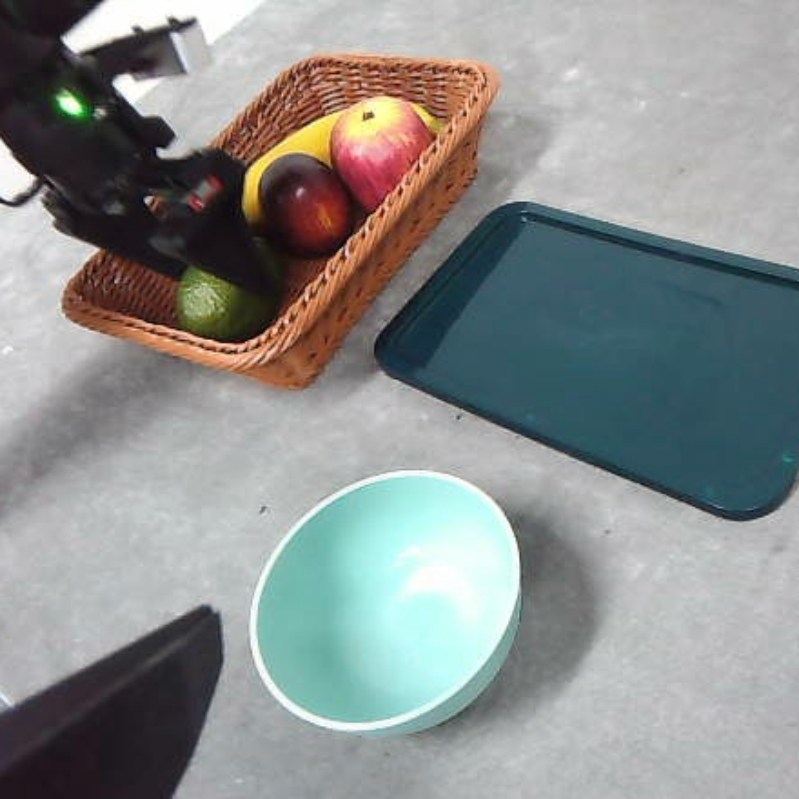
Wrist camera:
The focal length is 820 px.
**If the dark tray at (652, 347) were knocked straight sideways toward the farther of the photo's left and right edges, which edge would it head for, left or right?**
left

**If claim one is that the red-orange fruit at (382, 149) is narrower than the dark tray at (652, 347) and claim two is that the red-orange fruit at (382, 149) is wider than the dark tray at (652, 347), which is mistaken, claim two or claim one?**
claim two

**Is the arm less likely to bump nearby things while moving the dark tray at (652, 347) than while moving the red-orange fruit at (382, 149)?**
no

